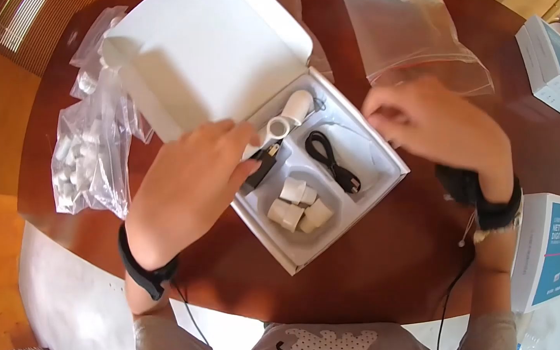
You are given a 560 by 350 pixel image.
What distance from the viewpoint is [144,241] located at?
0.435 feet

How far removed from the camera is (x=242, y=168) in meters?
0.201

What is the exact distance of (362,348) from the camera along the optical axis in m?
0.202

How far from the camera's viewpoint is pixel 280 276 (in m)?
0.307

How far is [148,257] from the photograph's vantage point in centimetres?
13.5

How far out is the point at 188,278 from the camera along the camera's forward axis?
306 mm

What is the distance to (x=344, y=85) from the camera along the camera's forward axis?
306mm

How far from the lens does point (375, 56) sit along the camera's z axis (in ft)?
0.860

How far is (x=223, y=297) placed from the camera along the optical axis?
12.05 inches
